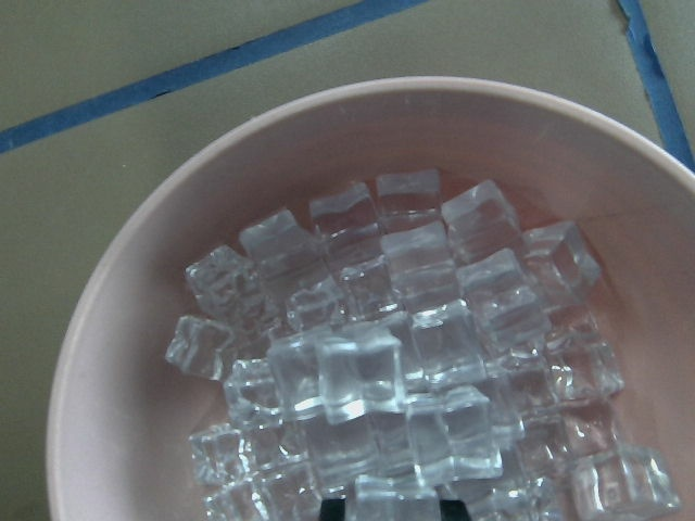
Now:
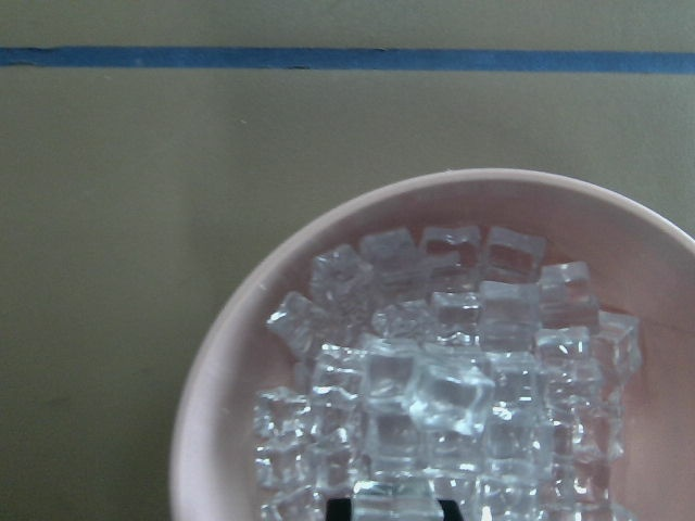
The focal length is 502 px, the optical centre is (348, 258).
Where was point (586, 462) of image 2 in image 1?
[584, 406]
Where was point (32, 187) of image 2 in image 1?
out of view
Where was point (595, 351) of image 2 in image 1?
[532, 273]
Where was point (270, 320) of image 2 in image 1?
[169, 354]
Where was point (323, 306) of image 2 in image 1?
[221, 321]
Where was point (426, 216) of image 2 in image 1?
[290, 187]
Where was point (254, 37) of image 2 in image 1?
[109, 81]
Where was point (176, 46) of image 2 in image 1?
[39, 116]
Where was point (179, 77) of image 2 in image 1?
[51, 145]
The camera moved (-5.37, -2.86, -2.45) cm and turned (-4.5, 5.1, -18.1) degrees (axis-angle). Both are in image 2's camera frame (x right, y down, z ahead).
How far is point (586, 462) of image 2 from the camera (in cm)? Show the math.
In image 1: (584, 406)
Lens distortion: small
Corrected for the turn = (584, 406) rotated by (4.5, -5.1, 18.1) degrees = (480, 416)
Disparity in x = 480 − 586 = -106 px
Pixels from centre = 480 − 348 = 132 px
Depth = (focal length × move right − pixels from centre × move ahead) / disparity = (502 × (-5.37) − 132 × (-2.45)) / (-106) = (-2695.74 − (-323.4)) / (-106) = -2372.34 / (-106) = 22.4 cm
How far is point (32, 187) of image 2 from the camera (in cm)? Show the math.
In image 1: out of view, so can't triangulate
Depth ≈ 25.0 cm
